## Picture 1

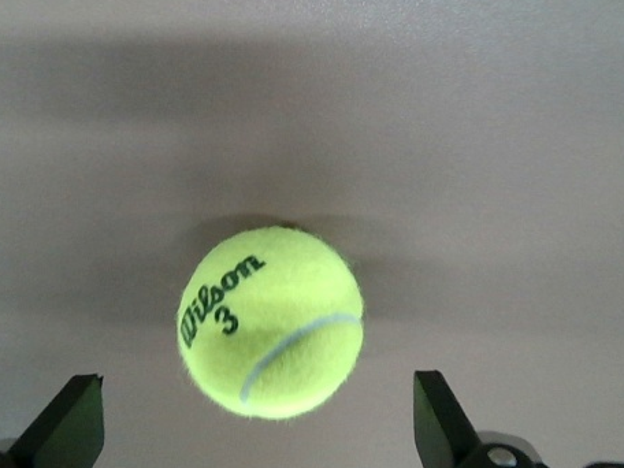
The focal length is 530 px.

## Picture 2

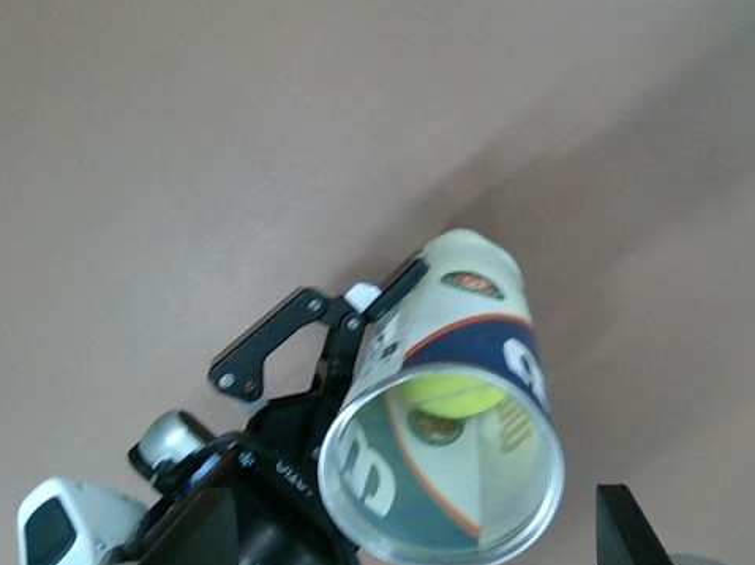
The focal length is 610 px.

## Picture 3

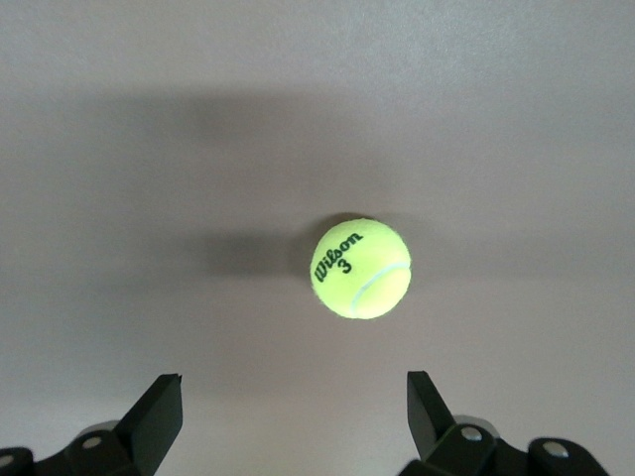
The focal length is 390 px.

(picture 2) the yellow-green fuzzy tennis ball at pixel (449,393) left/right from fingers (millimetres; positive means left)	-8
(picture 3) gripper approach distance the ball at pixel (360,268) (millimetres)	73
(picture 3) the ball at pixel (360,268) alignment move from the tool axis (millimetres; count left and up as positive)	[-36, 34]
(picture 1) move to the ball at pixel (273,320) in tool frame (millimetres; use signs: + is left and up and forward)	[-4, 18, 5]
